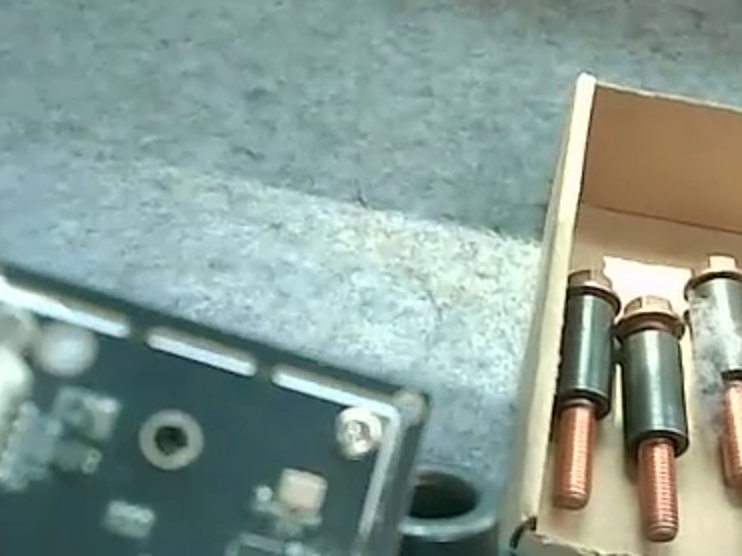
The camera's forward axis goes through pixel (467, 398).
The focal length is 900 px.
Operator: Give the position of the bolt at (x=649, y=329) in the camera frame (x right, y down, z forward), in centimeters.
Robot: [5.3, -2.1, 26.5]
